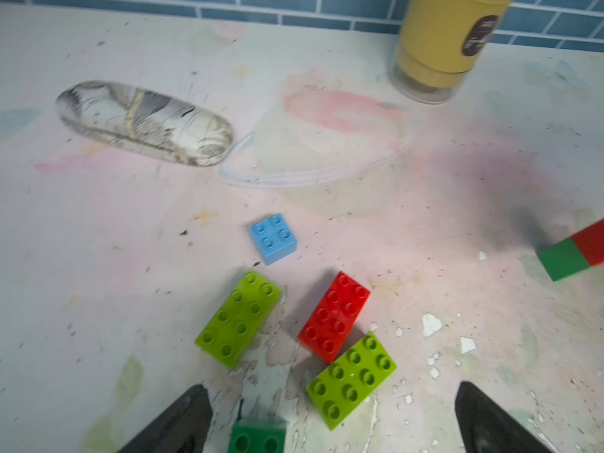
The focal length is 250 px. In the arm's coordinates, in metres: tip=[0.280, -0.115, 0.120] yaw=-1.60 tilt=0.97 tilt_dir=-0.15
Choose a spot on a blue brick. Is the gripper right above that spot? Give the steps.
Blue brick: at (275, 240)
Where the gripper would land: (309, 386)
Error right in the image ≈ -0.033 m
Error up in the image ≈ 0.104 m
Image right, in the arm's axes = (cos(yaw), sin(yaw)) = (cos(-1.60), sin(-1.60)) = (-0.029, -1.000)
Image up, in the arm's axes = (-sin(yaw), cos(yaw)) = (1.000, -0.029)
Move = error right × image right + error up × image up = -0.033 × (-0.029, -1.000) + 0.104 × (1.000, -0.029) = (0.105, 0.030) m
Target = tip + move = (0.280, -0.115) + (0.105, 0.030) = (0.385, -0.085) m
Length of the move = √(0.105² + 0.030²) = 0.109 m
Lined up (within 0.02 m)? 0.109 ≥ 0.02, so no
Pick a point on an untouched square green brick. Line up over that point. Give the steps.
Untouched square green brick: at (562, 259)
Where the gripper would land: (309, 386)
Error right in the image ≈ 0.244 m
Error up in the image ≈ 0.101 m
Image right, in the arm's axes = (cos(yaw), sin(yaw)) = (cos(-1.60), sin(-1.60)) = (-0.029, -1.000)
Image up, in the arm's axes = (-sin(yaw), cos(yaw)) = (1.000, -0.029)
Move = error right × image right + error up × image up = 0.244 × (-0.029, -1.000) + 0.101 × (1.000, -0.029) = (0.094, -0.247) m
Target = tip + move = (0.280, -0.115) + (0.094, -0.247) = (0.374, -0.362) m
Length of the move = √(0.094² + (-0.247)²) = 0.264 m
Lined up already (within 0.02 m)? 0.264 ≥ 0.02, so no
